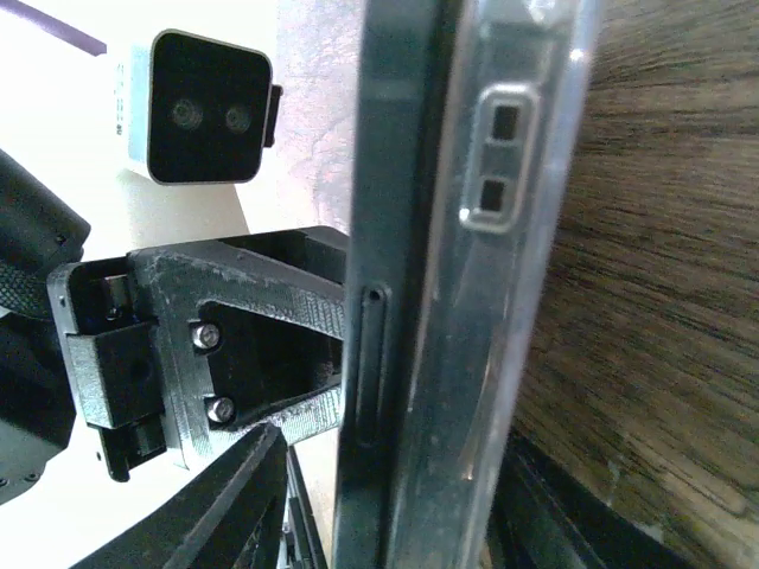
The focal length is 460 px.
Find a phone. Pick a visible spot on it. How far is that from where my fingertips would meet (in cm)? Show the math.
Where the fingertips would meet: at (384, 451), depth ≈ 9.5 cm
Phone: at (472, 85), depth ≈ 5.4 cm
Forward = object depth - fingertip depth = 5.4 - 9.5 = -4.1 cm
Right of the fingertips ≈ 1.0 cm
Down from the fingertips ≈ -5.8 cm
Total distance = sqrt(forward^2 + right^2 + down^2) = sqrt((-4.1)^2 + 1.0^2 + (-5.8)^2) = 7.2 cm
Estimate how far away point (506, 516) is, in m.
0.082
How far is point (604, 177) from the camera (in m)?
0.087
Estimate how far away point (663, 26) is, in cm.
7.4
